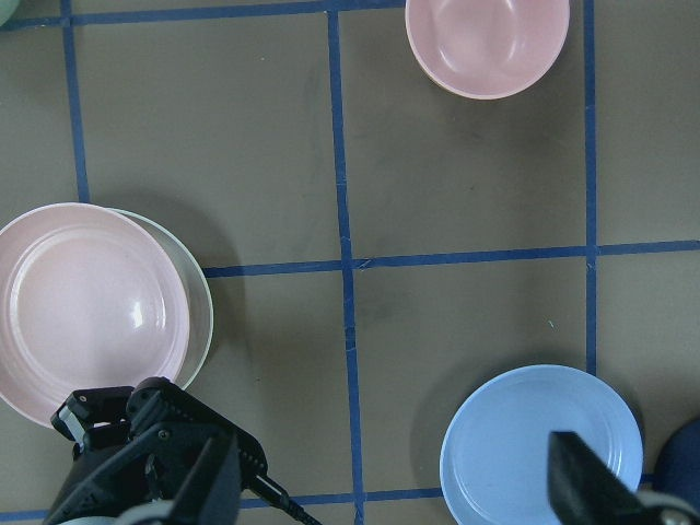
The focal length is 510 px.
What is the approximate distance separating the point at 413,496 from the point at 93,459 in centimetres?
33.4

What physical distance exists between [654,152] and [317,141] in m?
0.325

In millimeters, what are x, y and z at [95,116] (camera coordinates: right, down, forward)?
(-245, -134, 473)

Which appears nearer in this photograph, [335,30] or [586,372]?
[335,30]

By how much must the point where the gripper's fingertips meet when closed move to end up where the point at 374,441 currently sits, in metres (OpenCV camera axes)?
(0.007, 0.125, 0.353)

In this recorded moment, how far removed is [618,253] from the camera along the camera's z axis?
1.629 feet

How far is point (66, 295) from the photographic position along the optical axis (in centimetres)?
48.5

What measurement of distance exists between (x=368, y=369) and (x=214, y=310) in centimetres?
16.2

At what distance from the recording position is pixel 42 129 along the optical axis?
474mm

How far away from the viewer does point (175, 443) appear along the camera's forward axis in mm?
267

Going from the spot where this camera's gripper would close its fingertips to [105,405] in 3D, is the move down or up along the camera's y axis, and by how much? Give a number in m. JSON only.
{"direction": "down", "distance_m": 0.042}

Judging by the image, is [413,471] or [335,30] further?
[413,471]

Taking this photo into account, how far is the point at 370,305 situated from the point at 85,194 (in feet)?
0.960

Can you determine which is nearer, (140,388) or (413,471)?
(140,388)

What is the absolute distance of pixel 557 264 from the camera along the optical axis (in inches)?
19.55

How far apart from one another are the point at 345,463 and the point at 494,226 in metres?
0.281

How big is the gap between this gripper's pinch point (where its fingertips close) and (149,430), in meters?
0.162

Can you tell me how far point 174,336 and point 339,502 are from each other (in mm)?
239

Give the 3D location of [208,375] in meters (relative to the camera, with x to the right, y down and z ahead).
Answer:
(-0.148, 0.116, 0.503)

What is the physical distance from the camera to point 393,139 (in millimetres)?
481

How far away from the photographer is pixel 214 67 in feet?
1.544

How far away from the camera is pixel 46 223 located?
1.502ft

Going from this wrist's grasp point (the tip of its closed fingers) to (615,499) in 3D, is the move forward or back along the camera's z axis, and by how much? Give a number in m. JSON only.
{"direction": "back", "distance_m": 0.047}

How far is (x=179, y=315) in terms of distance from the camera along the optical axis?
486 millimetres

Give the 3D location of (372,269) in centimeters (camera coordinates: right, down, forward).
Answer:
(1.5, 1.0, 49.4)
